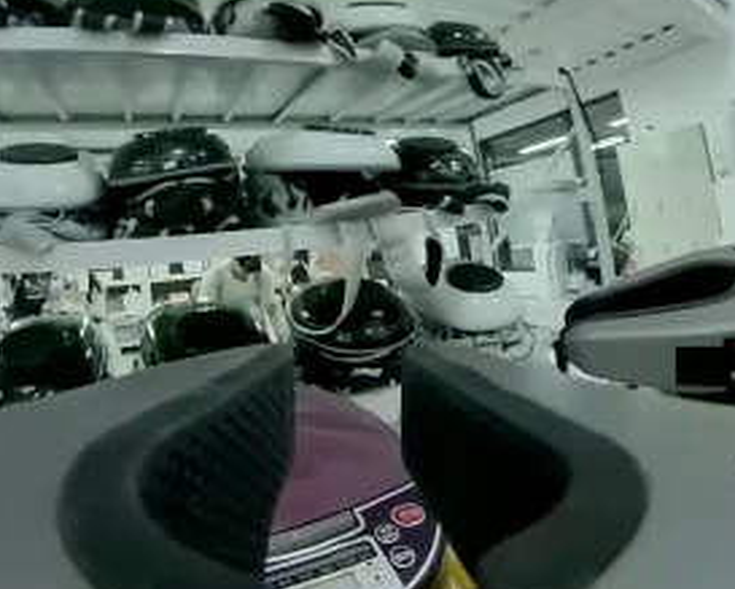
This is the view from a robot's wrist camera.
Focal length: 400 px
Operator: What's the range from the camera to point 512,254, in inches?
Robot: 219.6 in
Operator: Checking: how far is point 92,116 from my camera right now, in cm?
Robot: 102.4 cm
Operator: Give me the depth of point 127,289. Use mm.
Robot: 4589 mm
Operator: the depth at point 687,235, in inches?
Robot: 130.7 in
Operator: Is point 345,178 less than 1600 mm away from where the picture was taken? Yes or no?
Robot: Yes
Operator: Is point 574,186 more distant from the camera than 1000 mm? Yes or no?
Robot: Yes
